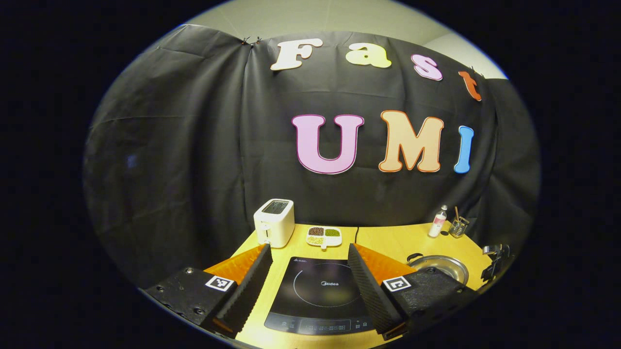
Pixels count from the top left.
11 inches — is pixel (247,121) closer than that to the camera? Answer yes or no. no
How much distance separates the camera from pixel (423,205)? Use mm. Close to 641 millimeters.
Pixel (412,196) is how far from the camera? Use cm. Roughly 64.2 centimeters from the viewpoint.
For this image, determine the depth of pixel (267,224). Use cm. About 49.6 centimeters.
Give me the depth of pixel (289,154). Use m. Somewhere near 0.694 meters.
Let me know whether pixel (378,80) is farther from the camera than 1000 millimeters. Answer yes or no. no
